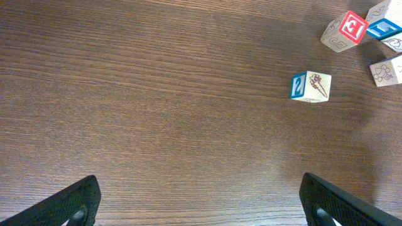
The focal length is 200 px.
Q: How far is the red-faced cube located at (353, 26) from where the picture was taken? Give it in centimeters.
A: 24 centimeters
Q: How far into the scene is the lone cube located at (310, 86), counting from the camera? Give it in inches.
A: 9 inches
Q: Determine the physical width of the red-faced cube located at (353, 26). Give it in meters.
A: 0.04 meters
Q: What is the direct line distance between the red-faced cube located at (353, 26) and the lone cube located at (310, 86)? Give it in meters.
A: 0.09 meters
